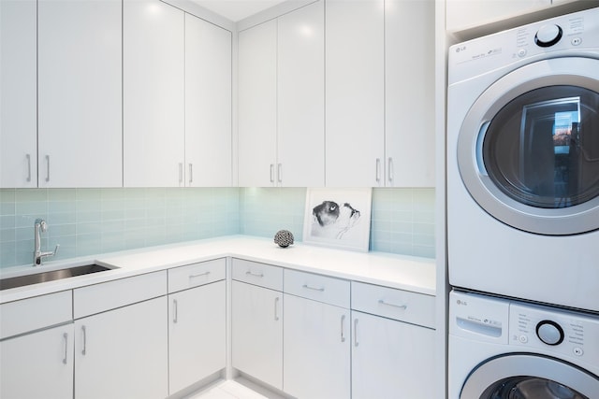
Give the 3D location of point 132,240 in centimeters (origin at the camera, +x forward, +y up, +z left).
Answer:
(248, -30, 122)

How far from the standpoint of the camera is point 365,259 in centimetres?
215

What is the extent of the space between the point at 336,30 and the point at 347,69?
0.28 meters

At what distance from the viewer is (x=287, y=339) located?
6.74 ft

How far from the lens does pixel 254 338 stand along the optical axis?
2234 millimetres

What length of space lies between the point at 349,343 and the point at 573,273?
107cm

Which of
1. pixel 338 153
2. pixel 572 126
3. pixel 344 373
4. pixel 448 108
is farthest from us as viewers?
pixel 338 153

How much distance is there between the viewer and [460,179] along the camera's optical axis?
130 cm

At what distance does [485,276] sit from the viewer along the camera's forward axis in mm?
1258

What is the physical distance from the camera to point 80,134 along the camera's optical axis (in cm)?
192

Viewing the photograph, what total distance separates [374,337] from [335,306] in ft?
0.83

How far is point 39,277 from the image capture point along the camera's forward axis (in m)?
1.92

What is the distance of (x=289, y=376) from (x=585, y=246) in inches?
65.2

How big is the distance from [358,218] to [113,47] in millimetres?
1899

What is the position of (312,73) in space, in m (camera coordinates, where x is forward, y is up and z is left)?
(2.33, 0.87, -0.09)

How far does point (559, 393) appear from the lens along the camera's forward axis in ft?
3.84

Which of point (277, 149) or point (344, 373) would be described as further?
point (277, 149)

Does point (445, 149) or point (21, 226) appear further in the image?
point (21, 226)

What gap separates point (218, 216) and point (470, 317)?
2.26 m

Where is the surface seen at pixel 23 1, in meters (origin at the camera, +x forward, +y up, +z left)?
(1.69, 0.99, 1.37)

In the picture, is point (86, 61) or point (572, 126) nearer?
point (572, 126)

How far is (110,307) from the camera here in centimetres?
178

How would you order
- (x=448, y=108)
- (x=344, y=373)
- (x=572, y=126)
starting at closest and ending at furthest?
(x=572, y=126) < (x=448, y=108) < (x=344, y=373)
